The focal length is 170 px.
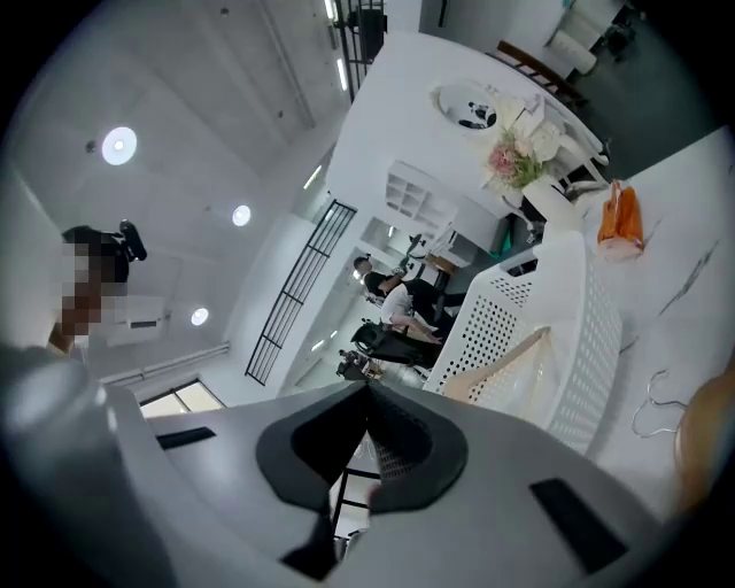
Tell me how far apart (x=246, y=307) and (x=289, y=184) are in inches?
148.65

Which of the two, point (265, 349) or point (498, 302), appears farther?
point (265, 349)

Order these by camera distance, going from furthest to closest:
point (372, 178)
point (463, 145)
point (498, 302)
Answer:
point (372, 178) → point (463, 145) → point (498, 302)

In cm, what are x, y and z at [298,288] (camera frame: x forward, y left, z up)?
(442.3, 188.8, 20.3)

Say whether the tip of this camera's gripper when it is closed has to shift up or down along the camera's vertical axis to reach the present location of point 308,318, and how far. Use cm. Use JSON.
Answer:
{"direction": "down", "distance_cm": 52.5}

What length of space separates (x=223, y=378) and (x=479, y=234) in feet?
21.786

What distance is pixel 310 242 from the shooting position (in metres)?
4.454

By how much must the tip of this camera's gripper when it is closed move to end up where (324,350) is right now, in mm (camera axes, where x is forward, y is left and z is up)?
(5568, 1513, -1797)

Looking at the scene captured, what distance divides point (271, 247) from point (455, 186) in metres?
4.700

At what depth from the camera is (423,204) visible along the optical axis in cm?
262.0

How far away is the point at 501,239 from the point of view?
1867mm

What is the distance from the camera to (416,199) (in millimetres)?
2482

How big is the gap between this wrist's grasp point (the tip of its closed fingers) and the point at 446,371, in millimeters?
292

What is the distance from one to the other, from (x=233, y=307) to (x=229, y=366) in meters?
1.825

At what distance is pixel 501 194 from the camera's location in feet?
4.302

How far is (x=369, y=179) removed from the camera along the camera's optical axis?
2.837 meters

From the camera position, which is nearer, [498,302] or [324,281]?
[498,302]

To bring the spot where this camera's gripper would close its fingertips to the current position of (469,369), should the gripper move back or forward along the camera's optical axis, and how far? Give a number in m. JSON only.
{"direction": "forward", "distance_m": 0.219}

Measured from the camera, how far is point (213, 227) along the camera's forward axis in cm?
339.9

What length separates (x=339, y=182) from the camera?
11.133ft

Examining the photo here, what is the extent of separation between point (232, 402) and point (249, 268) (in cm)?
378.8

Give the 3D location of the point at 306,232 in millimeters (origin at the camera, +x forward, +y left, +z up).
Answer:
(4497, 1744, 1769)

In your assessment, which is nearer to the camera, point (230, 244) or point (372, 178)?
point (372, 178)

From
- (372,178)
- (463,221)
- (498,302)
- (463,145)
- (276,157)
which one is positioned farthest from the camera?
(276,157)

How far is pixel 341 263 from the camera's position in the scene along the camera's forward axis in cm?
434.9

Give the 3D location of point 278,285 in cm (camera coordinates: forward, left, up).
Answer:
(444.3, 248.0, 30.4)

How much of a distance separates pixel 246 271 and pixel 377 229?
13.275 feet
